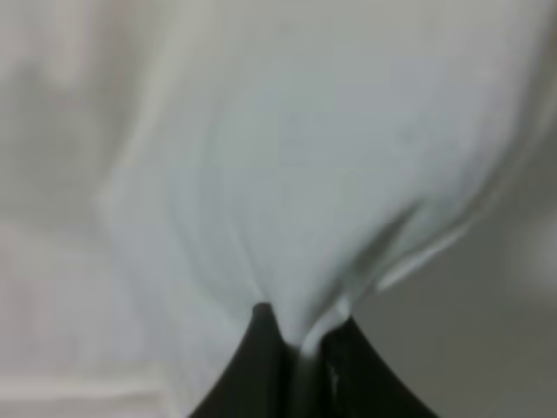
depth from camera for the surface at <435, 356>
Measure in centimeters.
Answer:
20.4 cm.
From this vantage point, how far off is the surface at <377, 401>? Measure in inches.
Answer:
3.2 in.
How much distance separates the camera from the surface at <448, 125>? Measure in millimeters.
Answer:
190 mm.
